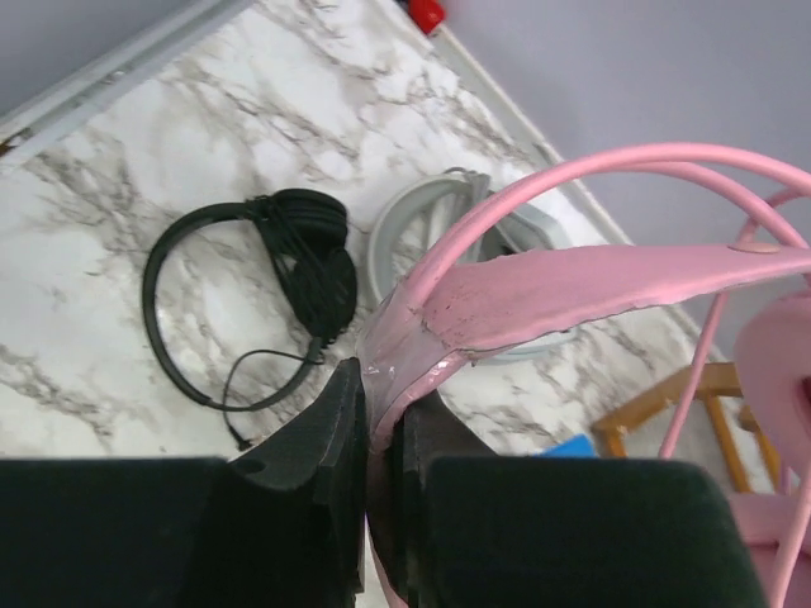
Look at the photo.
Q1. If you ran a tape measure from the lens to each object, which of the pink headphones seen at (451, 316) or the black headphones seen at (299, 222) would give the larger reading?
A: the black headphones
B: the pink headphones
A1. A

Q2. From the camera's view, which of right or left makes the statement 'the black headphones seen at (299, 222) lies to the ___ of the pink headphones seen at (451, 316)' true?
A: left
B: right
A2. A

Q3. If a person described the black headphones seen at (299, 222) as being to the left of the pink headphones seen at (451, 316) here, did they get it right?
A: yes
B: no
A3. A

